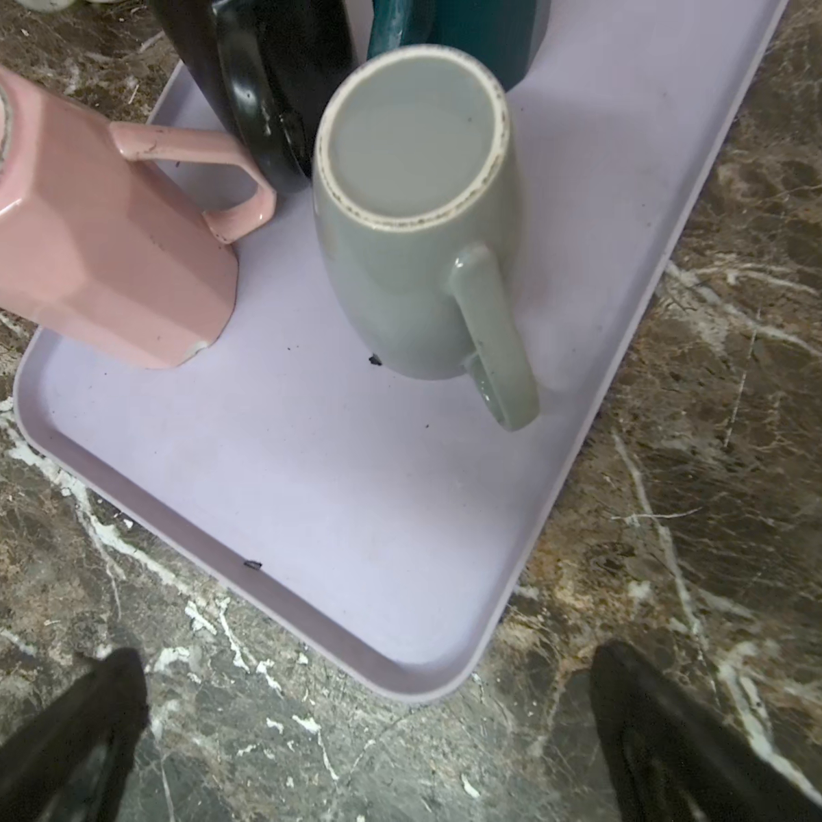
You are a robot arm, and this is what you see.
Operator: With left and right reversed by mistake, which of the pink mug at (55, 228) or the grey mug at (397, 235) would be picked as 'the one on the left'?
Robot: the grey mug
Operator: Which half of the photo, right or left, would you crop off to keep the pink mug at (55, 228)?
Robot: right
